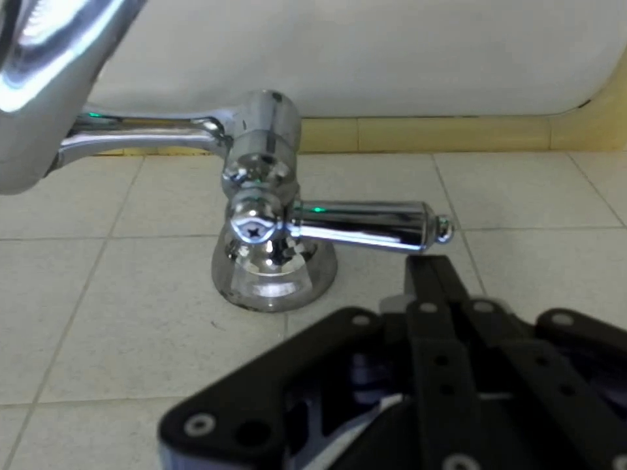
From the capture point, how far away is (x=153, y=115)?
212mm

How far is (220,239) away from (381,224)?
0.439 feet

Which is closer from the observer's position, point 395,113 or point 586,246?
point 586,246

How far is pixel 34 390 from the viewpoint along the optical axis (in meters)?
0.222

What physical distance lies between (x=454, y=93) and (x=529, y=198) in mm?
100

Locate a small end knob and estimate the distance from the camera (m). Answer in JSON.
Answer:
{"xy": [443, 229], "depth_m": 0.174}

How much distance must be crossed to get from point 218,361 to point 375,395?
12.6cm

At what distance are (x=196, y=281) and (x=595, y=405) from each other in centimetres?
22.3

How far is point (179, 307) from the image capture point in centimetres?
25.7

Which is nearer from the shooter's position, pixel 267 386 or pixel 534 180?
pixel 267 386

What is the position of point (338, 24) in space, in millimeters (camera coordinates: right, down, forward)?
(18, -145, 331)

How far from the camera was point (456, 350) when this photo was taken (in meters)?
0.100

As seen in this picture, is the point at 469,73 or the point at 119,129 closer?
the point at 119,129

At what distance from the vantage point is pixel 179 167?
360 millimetres

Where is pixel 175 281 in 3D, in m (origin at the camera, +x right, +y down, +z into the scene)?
(-0.077, 0.026, 0.272)

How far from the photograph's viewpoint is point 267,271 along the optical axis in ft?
0.822

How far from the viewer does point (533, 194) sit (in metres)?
0.330

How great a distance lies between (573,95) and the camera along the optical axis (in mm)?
360
